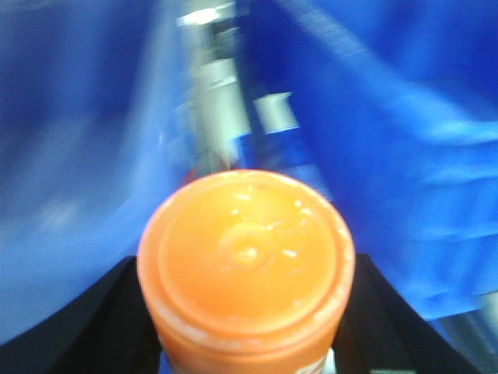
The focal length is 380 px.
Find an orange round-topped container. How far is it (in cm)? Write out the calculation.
Pixel: (245, 248)
Endpoints: (138, 271), (354, 271)
Size in pixels = 354 - 138 = 216 px
True size ≈ 4.8 cm
Distance = focal length · true size / size in pixels = 380 · 4.8 / 216 = 8.4 cm
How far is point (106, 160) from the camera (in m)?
0.479
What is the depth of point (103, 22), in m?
0.512
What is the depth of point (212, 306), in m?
0.078
